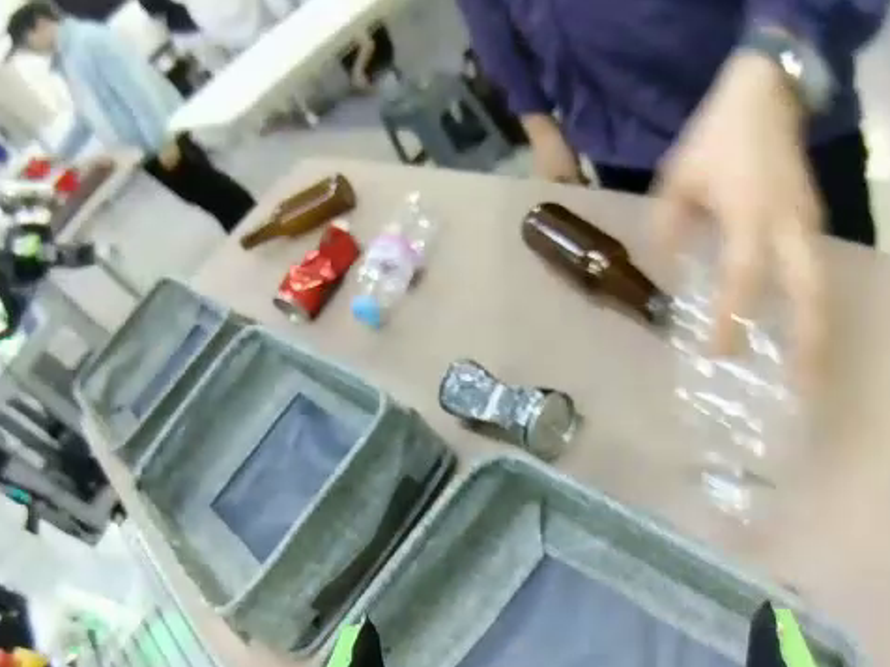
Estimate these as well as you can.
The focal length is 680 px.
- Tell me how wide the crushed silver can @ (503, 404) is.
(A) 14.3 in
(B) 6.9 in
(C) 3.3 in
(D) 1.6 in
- D
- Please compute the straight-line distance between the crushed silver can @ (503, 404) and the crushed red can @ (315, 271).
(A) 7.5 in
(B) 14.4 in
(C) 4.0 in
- B
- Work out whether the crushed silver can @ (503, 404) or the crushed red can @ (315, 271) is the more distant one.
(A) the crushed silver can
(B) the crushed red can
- B
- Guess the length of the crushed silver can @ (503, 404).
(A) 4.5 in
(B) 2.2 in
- A
